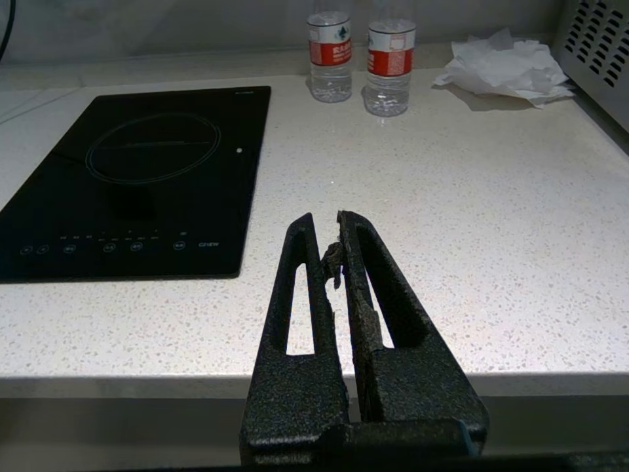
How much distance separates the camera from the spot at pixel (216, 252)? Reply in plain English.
Somewhere near 0.425 m.
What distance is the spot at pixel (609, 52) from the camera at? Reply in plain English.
I'd estimate 0.548 m.
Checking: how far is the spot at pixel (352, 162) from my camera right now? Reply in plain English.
The spot at pixel (352, 162) sits about 0.537 m away.
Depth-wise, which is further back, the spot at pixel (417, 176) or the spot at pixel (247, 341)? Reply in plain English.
The spot at pixel (417, 176), it's more distant.
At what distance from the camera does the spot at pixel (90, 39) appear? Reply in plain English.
0.716 m from the camera.
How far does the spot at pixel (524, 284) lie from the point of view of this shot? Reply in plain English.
The camera is 0.389 m from the spot at pixel (524, 284).
